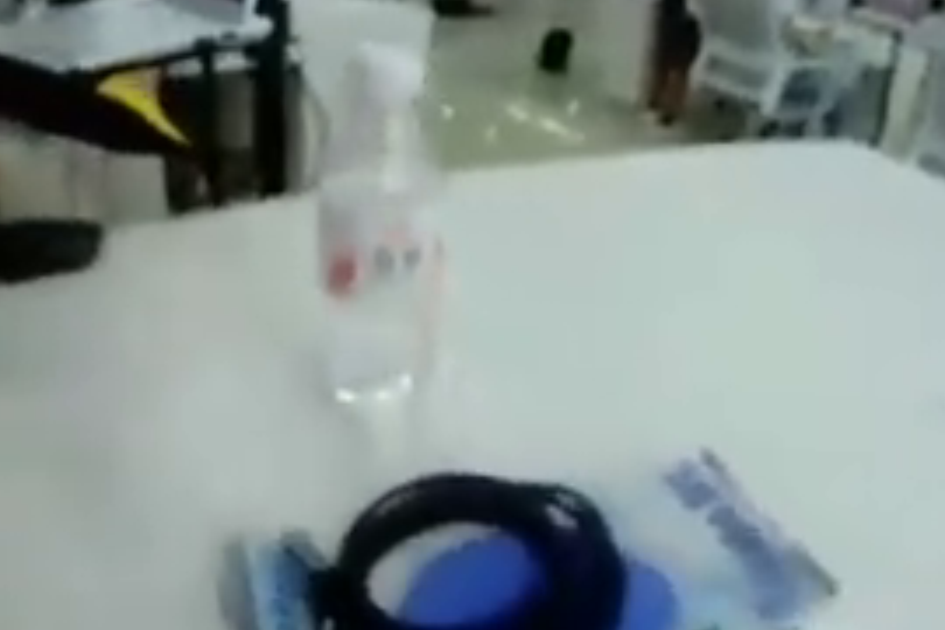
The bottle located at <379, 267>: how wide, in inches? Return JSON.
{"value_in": 2.1}
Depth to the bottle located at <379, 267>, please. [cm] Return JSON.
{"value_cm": 33.2}
